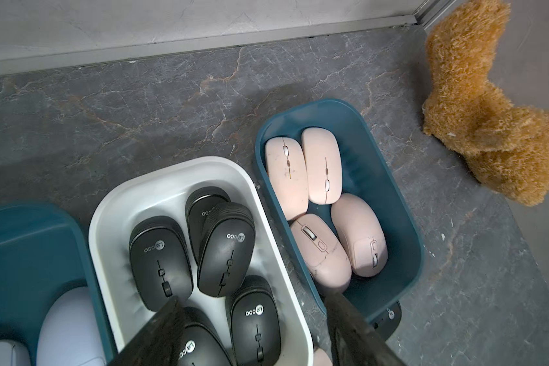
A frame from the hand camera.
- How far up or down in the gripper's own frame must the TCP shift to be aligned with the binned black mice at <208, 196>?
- Down: 4.0 cm
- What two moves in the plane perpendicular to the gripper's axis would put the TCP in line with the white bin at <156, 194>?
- Left: 11.5 cm; down: 3.2 cm
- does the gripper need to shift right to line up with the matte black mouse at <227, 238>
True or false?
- False
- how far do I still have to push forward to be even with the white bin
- 15.8 cm
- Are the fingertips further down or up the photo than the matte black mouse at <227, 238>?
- Down
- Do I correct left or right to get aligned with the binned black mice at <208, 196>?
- Left
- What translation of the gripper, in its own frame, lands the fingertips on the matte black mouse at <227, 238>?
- Left: 3.0 cm; down: 6.0 cm; forward: 11.7 cm
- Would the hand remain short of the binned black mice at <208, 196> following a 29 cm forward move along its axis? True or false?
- False
